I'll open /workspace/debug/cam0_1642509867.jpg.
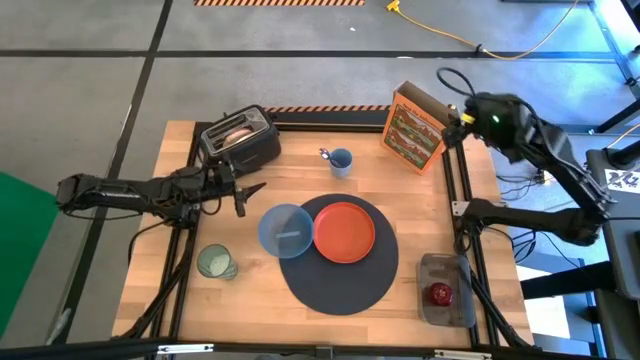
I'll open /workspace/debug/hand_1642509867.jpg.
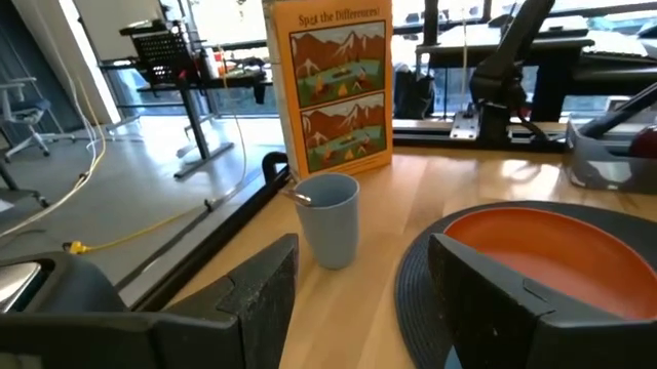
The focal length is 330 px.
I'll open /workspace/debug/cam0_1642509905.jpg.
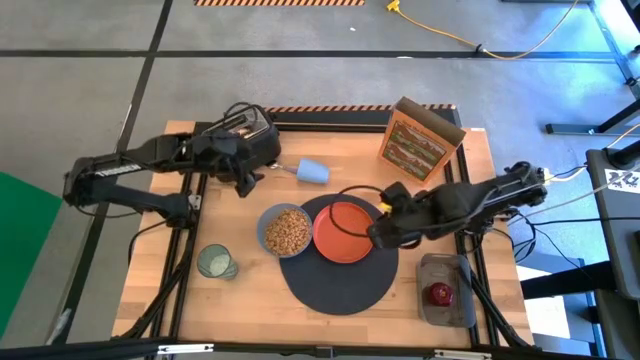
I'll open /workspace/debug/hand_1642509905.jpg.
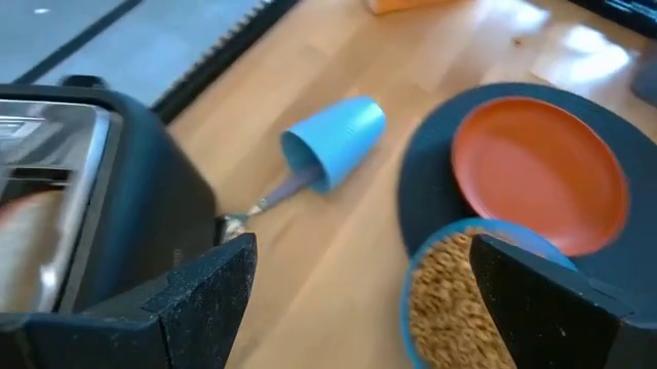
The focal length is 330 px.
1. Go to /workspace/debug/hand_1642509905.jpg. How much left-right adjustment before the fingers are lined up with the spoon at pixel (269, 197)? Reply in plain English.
8.0 cm to the left, approximately.
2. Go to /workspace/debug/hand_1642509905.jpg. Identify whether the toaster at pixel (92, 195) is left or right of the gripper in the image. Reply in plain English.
Left, as far as I can tell.
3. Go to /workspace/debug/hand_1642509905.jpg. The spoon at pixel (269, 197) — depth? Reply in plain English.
37.2 cm or so.
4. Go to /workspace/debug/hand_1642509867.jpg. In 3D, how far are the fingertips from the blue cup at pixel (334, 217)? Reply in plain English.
I estimate 25.7 cm.
